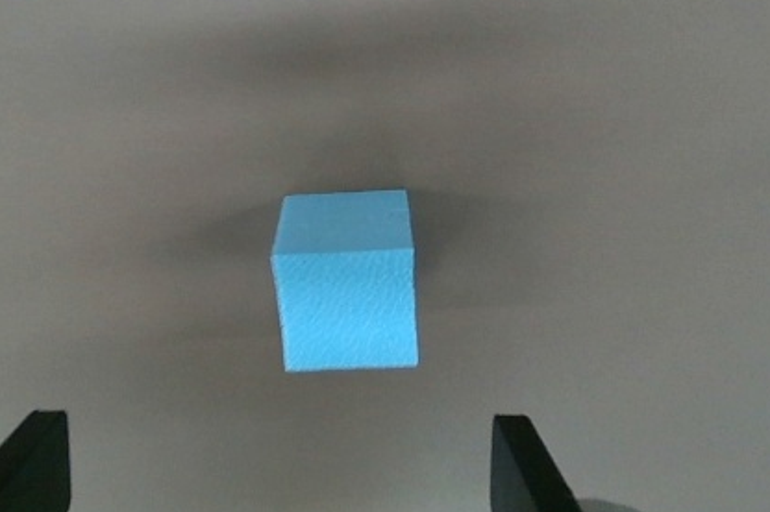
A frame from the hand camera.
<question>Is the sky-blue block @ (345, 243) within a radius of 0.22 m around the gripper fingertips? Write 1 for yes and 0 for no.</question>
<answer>1</answer>
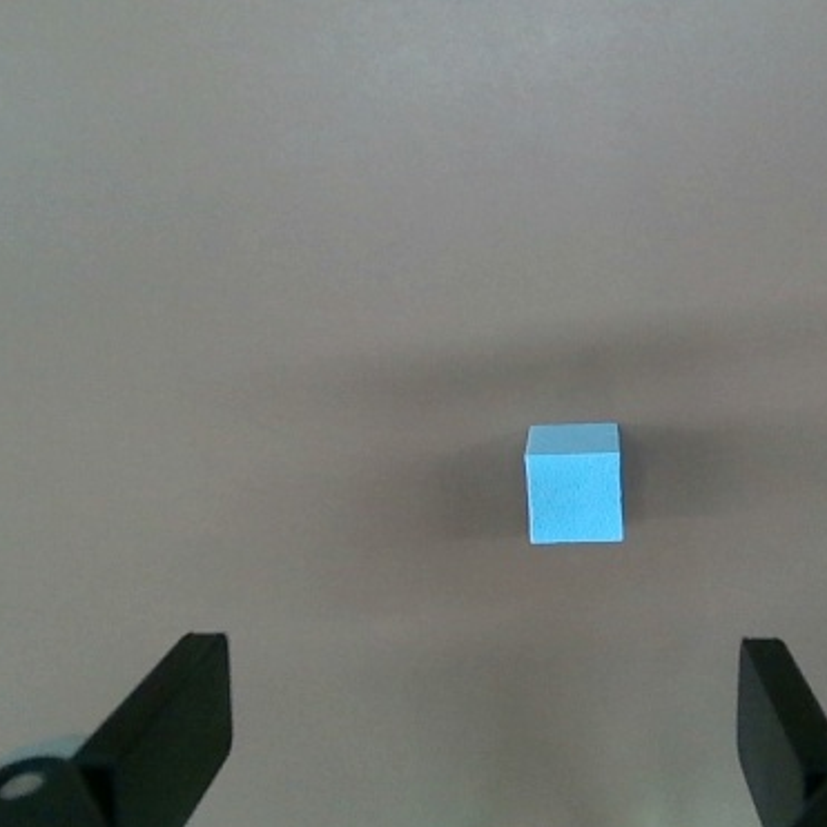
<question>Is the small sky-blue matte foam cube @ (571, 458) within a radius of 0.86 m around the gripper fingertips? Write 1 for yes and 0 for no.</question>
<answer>1</answer>
